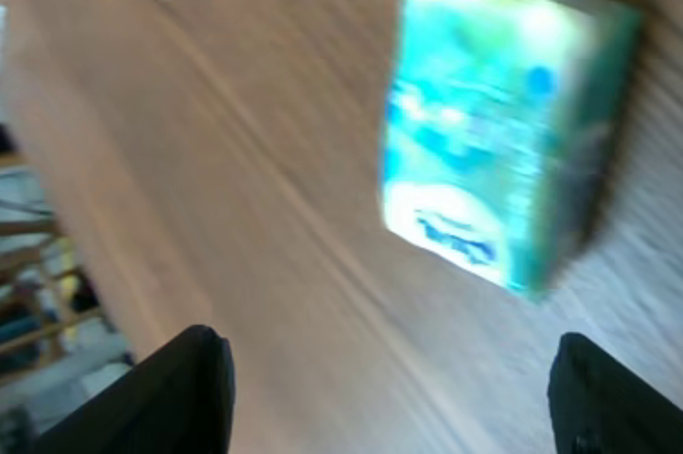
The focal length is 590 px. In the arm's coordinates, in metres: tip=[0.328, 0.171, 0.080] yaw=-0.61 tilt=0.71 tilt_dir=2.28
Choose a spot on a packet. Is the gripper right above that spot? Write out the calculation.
Packet: pixel (514, 45)
Where the gripper would land: (545, 240)
Offset right in the picture ≈ -0.010 m
Offset up in the picture ≈ 0.046 m
Picture right, in the arm's axes = (cos(yaw), sin(yaw)) = (cos(-0.61), sin(-0.61)) = (0.820, -0.573)
Picture up, in the arm's axes = (-sin(yaw), cos(yaw)) = (0.573, 0.820)
Move = offset right · picture right + offset up · picture up = -0.010 · (0.820, -0.573) + 0.046 · (0.573, 0.820) = (0.018, 0.043) m
Target = tip + move = (0.328, 0.171) + (0.018, 0.043) = (0.346, 0.214) m
Length of the move = √(0.018² + 0.043²) = 0.047 m
Lined up (within 0.02 m)? 0.047 ≥ 0.02, so no
